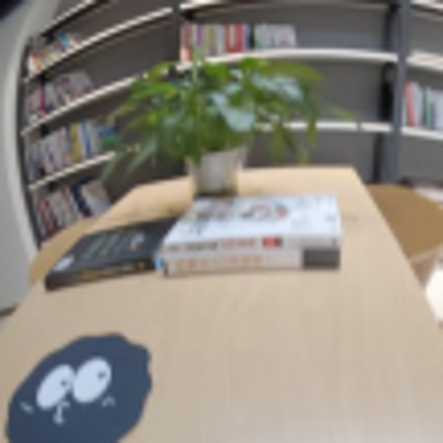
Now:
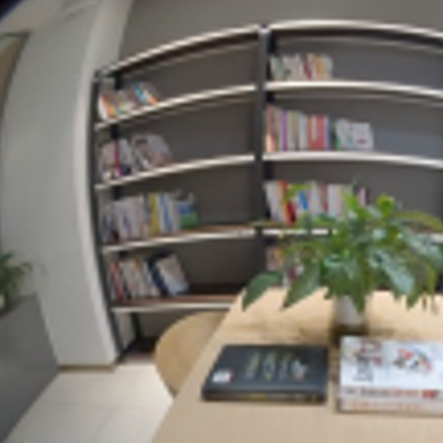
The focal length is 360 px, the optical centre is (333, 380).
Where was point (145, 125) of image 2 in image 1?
[70, 67]
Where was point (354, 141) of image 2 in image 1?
[275, 43]
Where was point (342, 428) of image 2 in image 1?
[160, 294]
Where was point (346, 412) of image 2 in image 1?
[173, 276]
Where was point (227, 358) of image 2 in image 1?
[78, 246]
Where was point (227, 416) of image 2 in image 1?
[58, 301]
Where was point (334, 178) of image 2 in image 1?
hidden
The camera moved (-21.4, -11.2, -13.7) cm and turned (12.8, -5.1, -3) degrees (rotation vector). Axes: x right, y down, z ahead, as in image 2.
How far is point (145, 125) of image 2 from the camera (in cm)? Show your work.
Same point in image 1: (70, 67)
Lens distortion: too large to triangulate
Depth ≈ 162.4 cm
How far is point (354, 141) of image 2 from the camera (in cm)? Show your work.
Same point in image 1: (275, 43)
Lens distortion: too large to triangulate
Depth ≈ 168.0 cm
